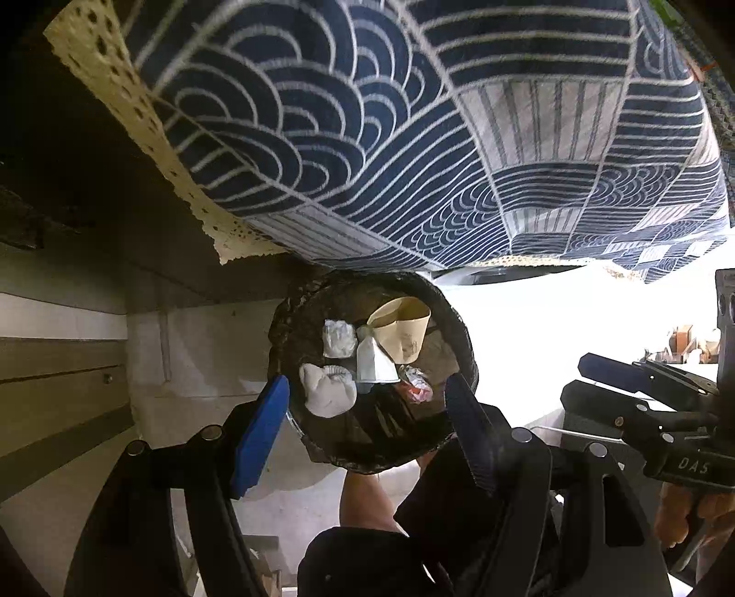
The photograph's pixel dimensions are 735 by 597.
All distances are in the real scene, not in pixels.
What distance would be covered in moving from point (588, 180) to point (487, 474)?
0.18 m

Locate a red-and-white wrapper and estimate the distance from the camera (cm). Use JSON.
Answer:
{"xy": [416, 388], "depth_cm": 39.1}

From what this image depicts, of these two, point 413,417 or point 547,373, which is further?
point 547,373

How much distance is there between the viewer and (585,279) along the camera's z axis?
1123 millimetres

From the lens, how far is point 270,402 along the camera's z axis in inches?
3.88

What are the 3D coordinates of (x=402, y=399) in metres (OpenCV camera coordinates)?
(0.048, 0.134, 0.396)

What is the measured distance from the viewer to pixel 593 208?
16.8cm

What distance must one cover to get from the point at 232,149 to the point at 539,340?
1.23m

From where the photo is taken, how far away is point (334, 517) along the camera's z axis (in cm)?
77.4

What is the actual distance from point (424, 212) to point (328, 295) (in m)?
0.20

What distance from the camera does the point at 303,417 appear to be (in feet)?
1.02

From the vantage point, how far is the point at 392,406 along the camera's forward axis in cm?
39.3

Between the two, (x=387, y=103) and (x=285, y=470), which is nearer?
(x=387, y=103)

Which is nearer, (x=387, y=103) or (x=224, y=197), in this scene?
(x=387, y=103)

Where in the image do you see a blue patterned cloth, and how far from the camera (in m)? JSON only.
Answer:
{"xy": [414, 138], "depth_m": 0.097}

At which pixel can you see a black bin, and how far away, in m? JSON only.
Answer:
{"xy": [294, 322], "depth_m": 0.299}

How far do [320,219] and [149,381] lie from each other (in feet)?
2.95

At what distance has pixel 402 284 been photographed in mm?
355

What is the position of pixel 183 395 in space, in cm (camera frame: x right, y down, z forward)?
(-56.3, 26.8, 70.0)

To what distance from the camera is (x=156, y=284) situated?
0.69m

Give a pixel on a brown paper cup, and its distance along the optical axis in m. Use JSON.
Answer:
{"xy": [404, 331], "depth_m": 0.371}
